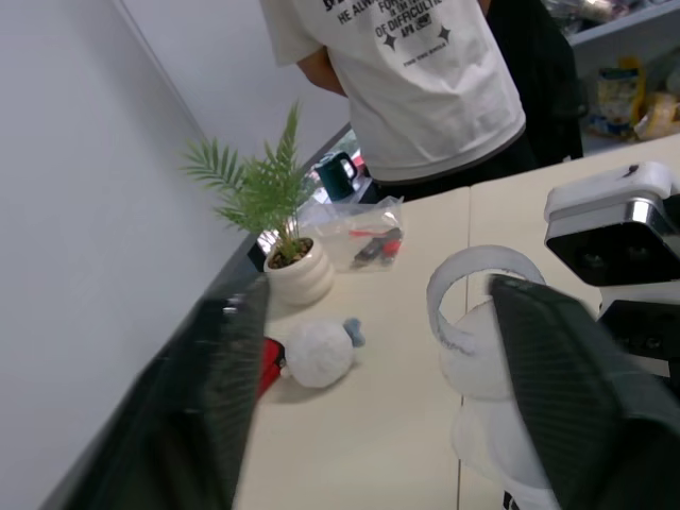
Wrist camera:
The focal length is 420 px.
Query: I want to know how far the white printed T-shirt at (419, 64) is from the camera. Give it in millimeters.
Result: It's 825 millimeters away.
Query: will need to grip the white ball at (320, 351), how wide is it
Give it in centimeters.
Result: I'd say 8 centimeters.
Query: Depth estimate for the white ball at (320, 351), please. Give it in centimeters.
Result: The camera is 46 centimeters from the white ball at (320, 351).
